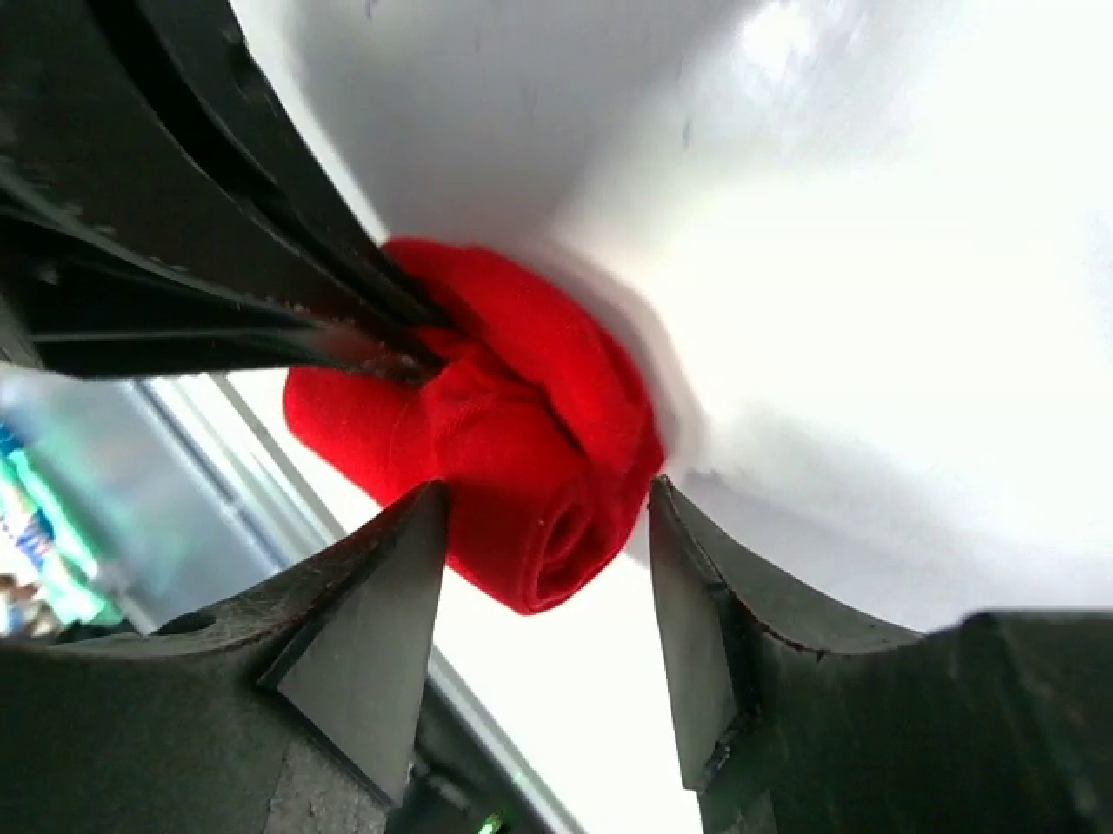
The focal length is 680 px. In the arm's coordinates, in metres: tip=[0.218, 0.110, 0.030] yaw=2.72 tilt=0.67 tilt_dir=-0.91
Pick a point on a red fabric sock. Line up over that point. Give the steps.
Red fabric sock: pixel (534, 426)
Where the gripper would land: (546, 498)
Offset right in the image ≈ -0.005 m
Offset up in the image ≈ 0.015 m
Image right, in the arm's axes = (cos(yaw), sin(yaw)) = (cos(2.72), sin(2.72)) = (-0.912, 0.409)
Image up, in the arm's axes = (-sin(yaw), cos(yaw)) = (-0.409, -0.912)
Move = offset right * image right + offset up * image up = -0.005 * (-0.912, 0.409) + 0.015 * (-0.409, -0.912) = (-0.002, -0.016) m
Target = tip + move = (0.218, 0.110) + (-0.002, -0.016) = (0.216, 0.094) m
Length of the move = sqrt((-0.002)^2 + (-0.016)^2) = 0.016 m
Lined up already (within 0.02 m)? 0.016 < 0.02, so yes
